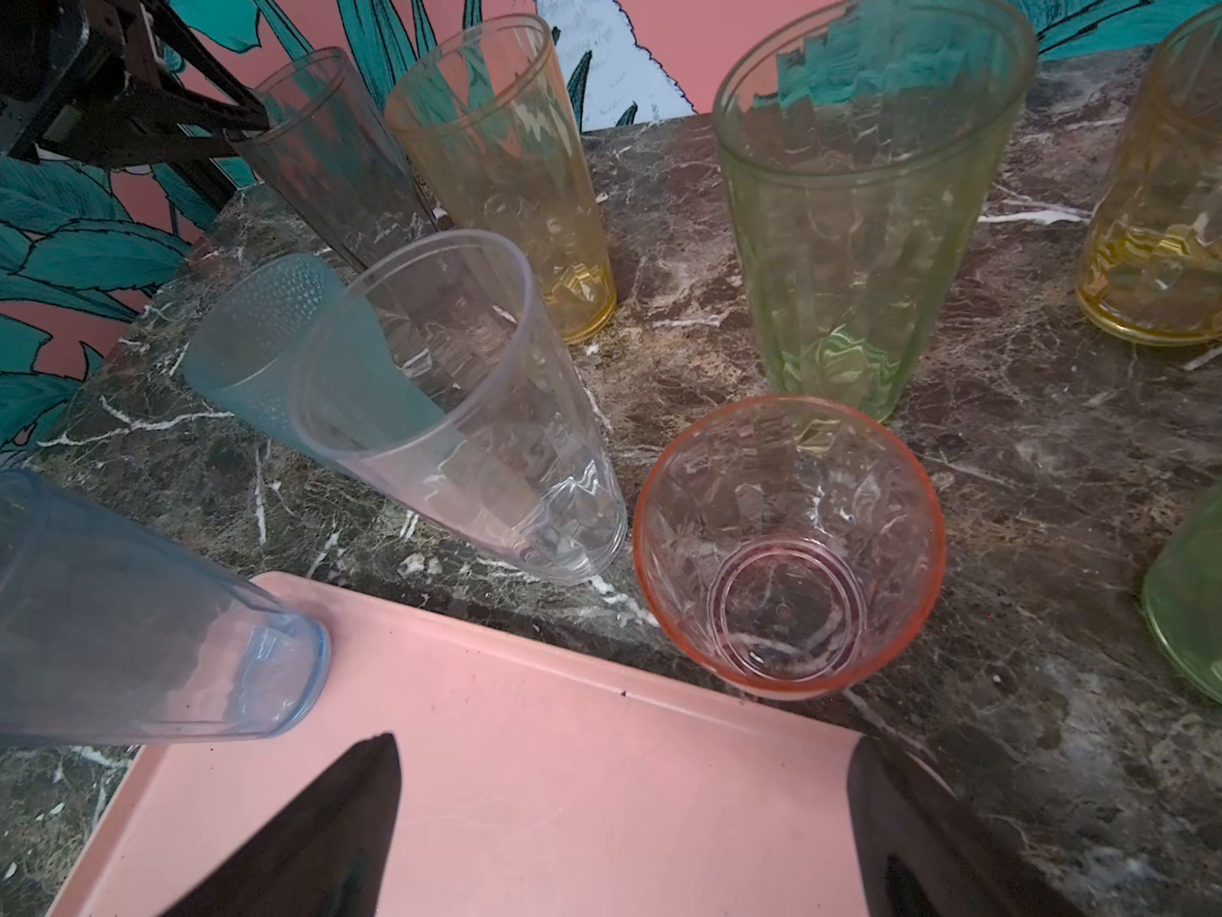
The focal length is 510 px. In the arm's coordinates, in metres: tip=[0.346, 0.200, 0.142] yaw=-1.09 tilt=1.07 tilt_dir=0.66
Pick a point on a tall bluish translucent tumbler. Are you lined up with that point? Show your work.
Tall bluish translucent tumbler: at (72, 635)
Spot straight below the gripper: (715, 800)
Offset right in the picture ≈ -0.188 m
Offset up in the picture ≈ 0.043 m
Picture right, in the arm's axes = (cos(yaw), sin(yaw)) = (cos(-1.09), sin(-1.09)) = (0.462, -0.887)
Picture up, in the arm's axes = (-sin(yaw), cos(yaw)) = (0.887, 0.462)
Move = offset right × picture right + offset up × picture up = -0.188 × (0.462, -0.887) + 0.043 × (0.887, 0.462) = (-0.049, 0.187) m
Goal = tip + move = (0.346, 0.200) + (-0.049, 0.187) = (0.297, 0.387) m
Length of the move = √((-0.049)² + 0.187²) = 0.193 m
Lined up (within 0.02 m)? 0.193 ≥ 0.02, so no
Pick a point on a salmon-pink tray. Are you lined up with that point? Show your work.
Salmon-pink tray: at (602, 788)
Spot straight below the gripper: (715, 800)
Offset right in the picture ≈ -0.045 m
Offset up in the picture ≈ 0.005 m
Picture right, in the arm's axes = (cos(yaw), sin(yaw)) = (cos(-1.09), sin(-1.09)) = (0.462, -0.887)
Picture up, in the arm's axes = (-sin(yaw), cos(yaw)) = (0.887, 0.462)
Move = offset right × picture right + offset up × picture up = -0.045 × (0.462, -0.887) + 0.005 × (0.887, 0.462) = (-0.016, 0.042) m
Goal = tip + move = (0.346, 0.200) + (-0.016, 0.042) = (0.330, 0.242) m
Length of the move = √((-0.016)² + 0.042²) = 0.045 m
Lined up (within 0.02 m)? 0.045 ≥ 0.02, so no
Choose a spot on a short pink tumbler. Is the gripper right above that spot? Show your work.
Short pink tumbler: at (790, 533)
Spot straight below the gripper: (715, 800)
Offset right in the picture ≈ 0.045 m
Offset up in the picture ≈ 0.094 m
Picture right, in the arm's axes = (cos(yaw), sin(yaw)) = (cos(-1.09), sin(-1.09)) = (0.462, -0.887)
Picture up, in the arm's axes = (-sin(yaw), cos(yaw)) = (0.887, 0.462)
Move = offset right × picture right + offset up × picture up = 0.045 × (0.462, -0.887) + 0.094 × (0.887, 0.462) = (0.104, 0.004) m
Goal = tip + move = (0.346, 0.200) + (0.104, 0.004) = (0.450, 0.204) m
Length of the move = √(0.104² + 0.004²) = 0.104 m
Lined up (within 0.02 m)? 0.104 ≥ 0.02, so no
